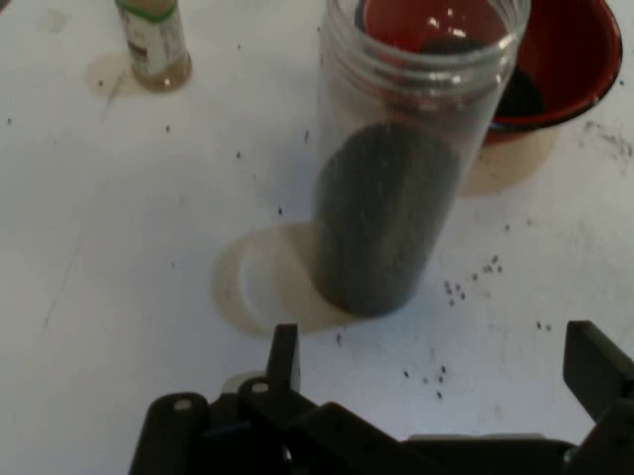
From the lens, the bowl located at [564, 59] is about 38 centimeters away.
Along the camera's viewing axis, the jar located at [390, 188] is 22 centimeters out.
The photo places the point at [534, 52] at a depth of 40 centimeters.
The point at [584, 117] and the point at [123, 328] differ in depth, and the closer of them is the point at [123, 328].
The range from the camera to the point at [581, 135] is 39 centimeters.
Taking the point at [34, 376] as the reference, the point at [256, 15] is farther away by 12 centimeters.
